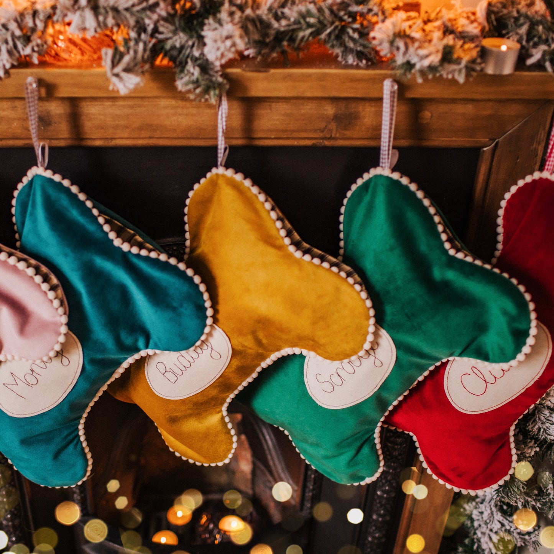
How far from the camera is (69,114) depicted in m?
0.70

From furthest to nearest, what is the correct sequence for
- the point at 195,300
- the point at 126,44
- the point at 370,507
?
the point at 370,507, the point at 195,300, the point at 126,44

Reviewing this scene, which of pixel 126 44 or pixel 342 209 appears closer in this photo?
pixel 126 44

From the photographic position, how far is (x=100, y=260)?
2.23 ft

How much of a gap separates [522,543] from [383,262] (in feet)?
2.64

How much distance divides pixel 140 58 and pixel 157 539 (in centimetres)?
120

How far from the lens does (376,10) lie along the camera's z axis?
638 mm

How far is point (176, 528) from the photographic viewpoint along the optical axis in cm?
134

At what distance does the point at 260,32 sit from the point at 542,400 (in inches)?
30.7

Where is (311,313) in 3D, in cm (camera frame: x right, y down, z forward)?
(5, 5, 70)

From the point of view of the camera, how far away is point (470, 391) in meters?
0.78

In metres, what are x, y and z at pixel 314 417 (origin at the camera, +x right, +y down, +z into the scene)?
(0.06, 0.24, 0.84)

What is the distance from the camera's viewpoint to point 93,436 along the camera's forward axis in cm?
109

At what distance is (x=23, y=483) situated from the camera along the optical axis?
112 centimetres

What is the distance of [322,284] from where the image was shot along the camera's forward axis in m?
0.68

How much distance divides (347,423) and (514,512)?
1.73 ft

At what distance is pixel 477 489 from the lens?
90 centimetres

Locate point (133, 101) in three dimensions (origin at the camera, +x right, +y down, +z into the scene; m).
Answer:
(-0.20, -0.24, 0.69)

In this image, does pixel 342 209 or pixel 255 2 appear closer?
pixel 255 2

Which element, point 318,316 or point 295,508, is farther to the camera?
point 295,508

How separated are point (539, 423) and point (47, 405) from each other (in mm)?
851

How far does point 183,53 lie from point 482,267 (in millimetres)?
477

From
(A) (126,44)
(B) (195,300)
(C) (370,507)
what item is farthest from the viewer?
(C) (370,507)
